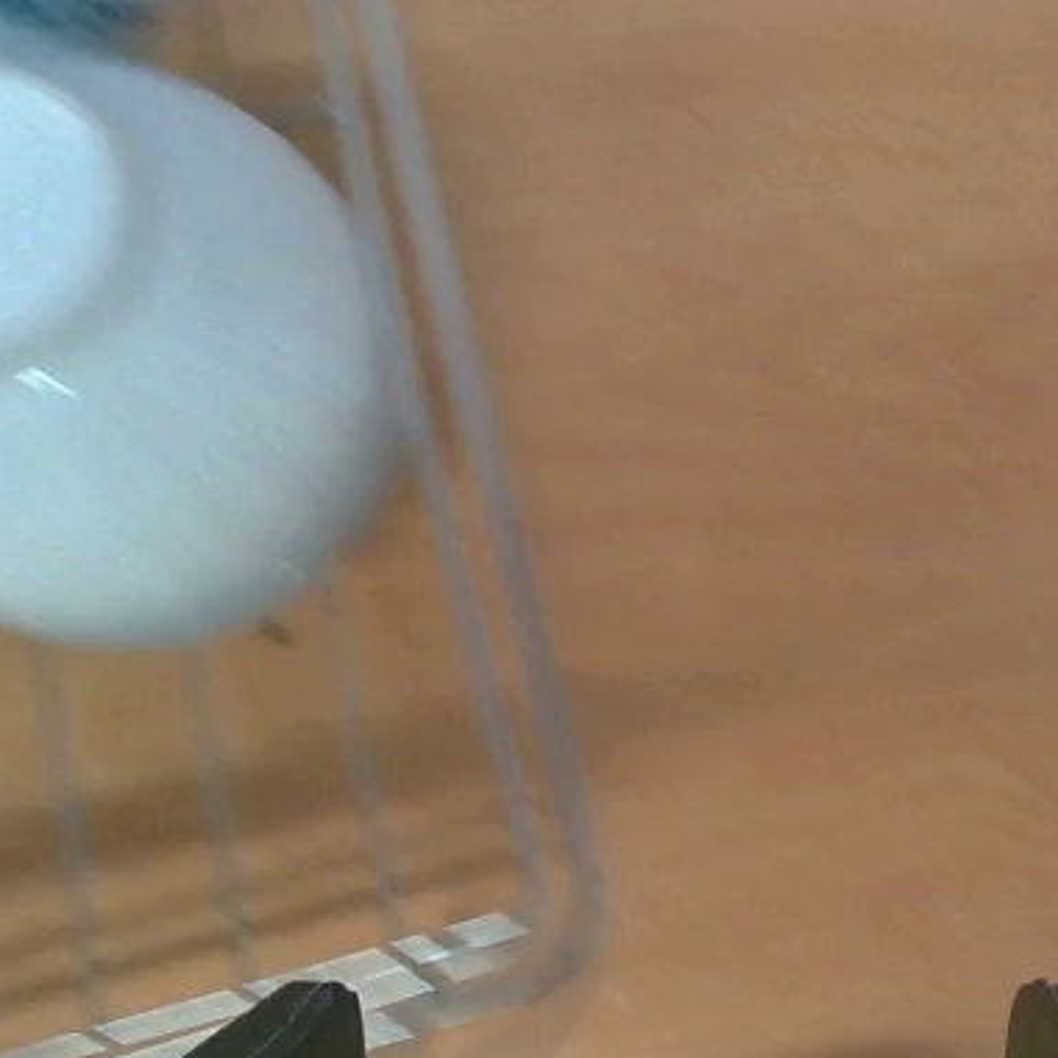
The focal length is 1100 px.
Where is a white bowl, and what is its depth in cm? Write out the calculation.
Location: (90, 402)
Opposite edges: (94, 57), (94, 641)
Size in pixels = 641 − 57 = 584 px
True size ≈ 10.5 cm
Depth = focal length × true size ÷ size in pixels = 1100 × 10.5 ÷ 584 = 19.8 cm
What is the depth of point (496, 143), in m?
0.286
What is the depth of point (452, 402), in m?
0.270
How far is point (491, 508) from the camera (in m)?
0.264
